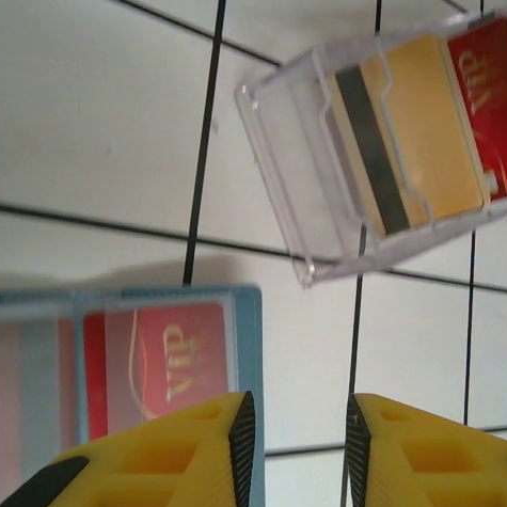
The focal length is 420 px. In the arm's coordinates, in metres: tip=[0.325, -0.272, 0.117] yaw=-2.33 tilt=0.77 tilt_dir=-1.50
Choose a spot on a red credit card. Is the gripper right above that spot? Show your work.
Red credit card: pixel (485, 53)
Going straight down, the gripper lands at: (175, 358)
Offset right in the picture: about 0.133 m
Offset up in the picture: about 0.143 m
Picture right, in the arm's axes = (cos(yaw), sin(yaw)) = (cos(-2.33), sin(-2.33)) = (-0.688, -0.725)
Picture up, in the arm's axes = (-sin(yaw), cos(yaw)) = (0.725, -0.688)
Move = offset right * picture right + offset up * picture up = 0.133 * (-0.688, -0.725) + 0.143 * (0.725, -0.688) = (0.012, -0.195) m
Target = tip + move = (0.325, -0.272) + (0.012, -0.195) = (0.337, -0.467) m
Length of the move = sqrt(0.012^2 + (-0.195)^2) = 0.195 m
Lined up (within 0.02 m)? 0.195 >= 0.02, so no
